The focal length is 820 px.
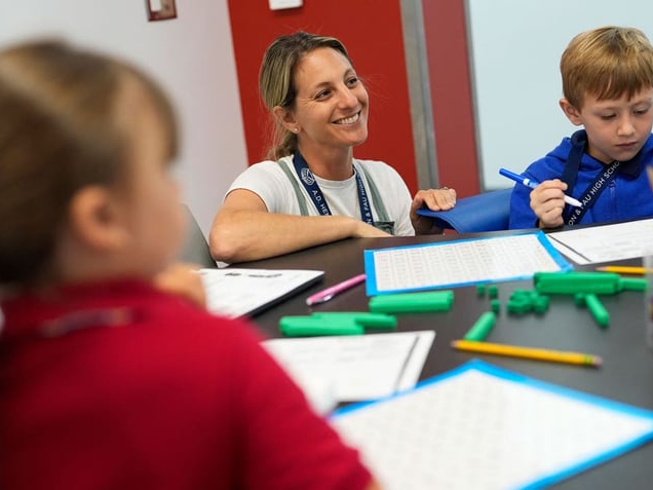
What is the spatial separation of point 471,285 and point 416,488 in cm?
64

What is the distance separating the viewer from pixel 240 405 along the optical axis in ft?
1.81

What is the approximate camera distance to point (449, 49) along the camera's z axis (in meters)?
3.37

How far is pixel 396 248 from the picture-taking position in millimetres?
1655

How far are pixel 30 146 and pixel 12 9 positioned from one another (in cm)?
247

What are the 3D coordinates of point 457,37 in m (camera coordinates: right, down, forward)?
(0.53, -0.84, 3.33)

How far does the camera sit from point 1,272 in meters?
0.53

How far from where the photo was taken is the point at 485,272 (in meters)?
1.38

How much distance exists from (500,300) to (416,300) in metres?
0.13

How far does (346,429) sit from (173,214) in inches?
14.6

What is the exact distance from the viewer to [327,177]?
219cm

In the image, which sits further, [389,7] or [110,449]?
[389,7]

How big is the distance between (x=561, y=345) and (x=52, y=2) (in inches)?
95.0

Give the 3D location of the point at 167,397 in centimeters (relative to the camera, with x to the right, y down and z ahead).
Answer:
(-10, 10, 52)

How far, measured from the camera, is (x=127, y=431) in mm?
515

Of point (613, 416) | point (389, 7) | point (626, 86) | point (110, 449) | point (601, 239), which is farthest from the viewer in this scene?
point (389, 7)

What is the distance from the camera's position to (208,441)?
0.54m

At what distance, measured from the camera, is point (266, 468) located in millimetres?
563

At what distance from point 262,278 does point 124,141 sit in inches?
37.9

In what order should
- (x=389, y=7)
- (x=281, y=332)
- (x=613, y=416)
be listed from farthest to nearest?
(x=389, y=7) → (x=281, y=332) → (x=613, y=416)

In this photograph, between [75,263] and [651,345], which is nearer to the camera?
[75,263]

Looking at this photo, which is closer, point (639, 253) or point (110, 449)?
point (110, 449)

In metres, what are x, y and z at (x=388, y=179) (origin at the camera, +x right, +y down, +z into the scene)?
(0.18, -0.19, 2.33)
